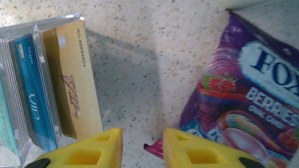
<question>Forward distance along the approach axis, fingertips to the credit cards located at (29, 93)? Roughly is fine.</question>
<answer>57 millimetres</answer>
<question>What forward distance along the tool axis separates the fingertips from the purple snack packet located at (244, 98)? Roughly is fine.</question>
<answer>67 millimetres</answer>
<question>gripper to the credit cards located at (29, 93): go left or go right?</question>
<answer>Left</answer>
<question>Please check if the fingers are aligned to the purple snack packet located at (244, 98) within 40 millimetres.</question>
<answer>No</answer>
